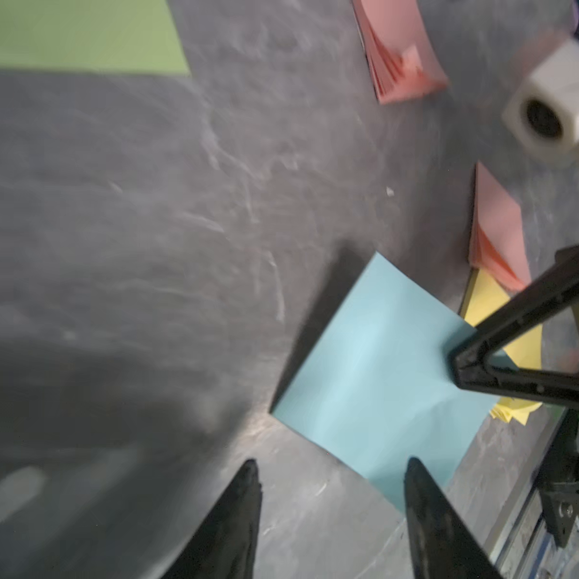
Q1. If a function returns true when its first argument is nearer the camera, does `check(the green page at (42, 34), the blue page at (374, 401))` return true?
A1. Yes

Q2. Suppose a straight sweep across the picture passes the blue page at (374, 401) and then the green page at (42, 34). Does it end on the right or left side?
A2. Left

Q3. Sorting the image centre and the green page at (42, 34) by x descending, which comes first, the centre or the object?
A3. The centre

